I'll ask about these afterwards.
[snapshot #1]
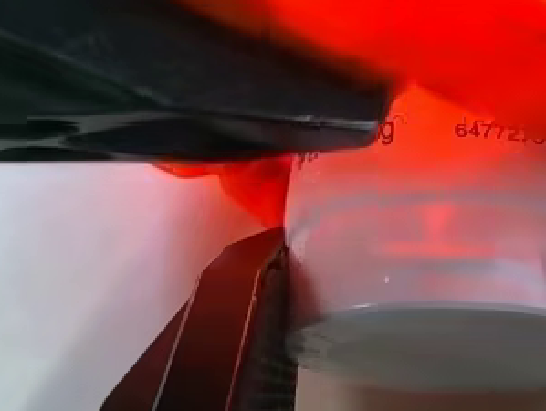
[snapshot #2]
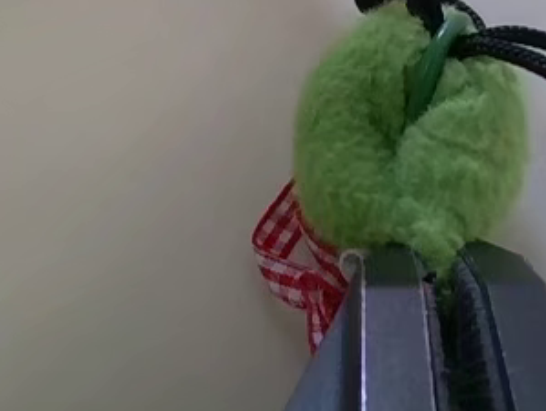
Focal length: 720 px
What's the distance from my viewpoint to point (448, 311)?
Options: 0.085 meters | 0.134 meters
0.085 meters
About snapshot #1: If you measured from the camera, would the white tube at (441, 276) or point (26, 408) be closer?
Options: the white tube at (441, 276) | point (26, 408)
the white tube at (441, 276)
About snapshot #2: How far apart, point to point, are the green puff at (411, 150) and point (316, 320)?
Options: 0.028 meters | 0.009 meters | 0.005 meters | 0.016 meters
0.028 meters
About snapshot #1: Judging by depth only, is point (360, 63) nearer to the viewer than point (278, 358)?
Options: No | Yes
Yes
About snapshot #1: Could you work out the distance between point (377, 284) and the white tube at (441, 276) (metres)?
0.007 meters
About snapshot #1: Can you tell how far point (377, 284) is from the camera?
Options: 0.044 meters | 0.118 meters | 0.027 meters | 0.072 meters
0.072 meters
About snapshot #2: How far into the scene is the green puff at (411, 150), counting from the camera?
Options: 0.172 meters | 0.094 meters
0.094 meters
